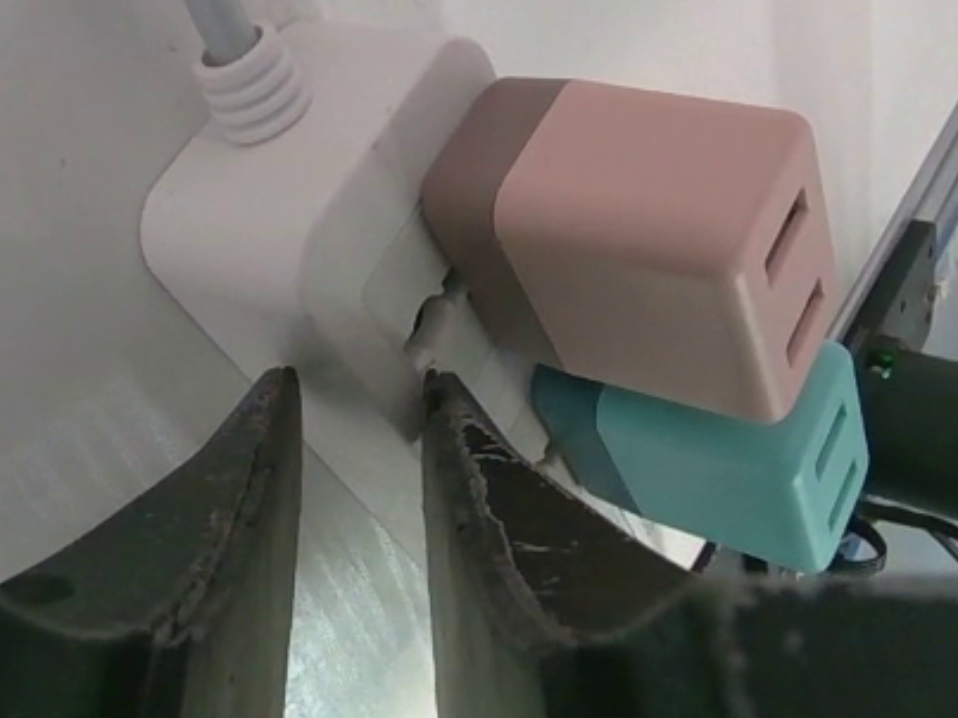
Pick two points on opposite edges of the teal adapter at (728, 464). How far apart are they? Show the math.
Real span ≈ 4.5 cm
Edge pixels: (577, 477), (866, 453)
Span in the image = √((866 - 577)² + (477 - 453)²) = 290 px
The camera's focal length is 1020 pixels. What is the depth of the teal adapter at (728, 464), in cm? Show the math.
Distance from the camera = focal length · real span / span in the image = 1020 · 4.5 / 290 = 15.8 cm
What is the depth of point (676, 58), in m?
0.258
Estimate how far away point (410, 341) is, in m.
0.141
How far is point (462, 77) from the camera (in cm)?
13.7
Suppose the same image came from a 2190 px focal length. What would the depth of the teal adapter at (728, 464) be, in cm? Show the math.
Distance from the camera = focal length · real span / span in the image = 2190 · 4.5 / 290 = 34.0 cm
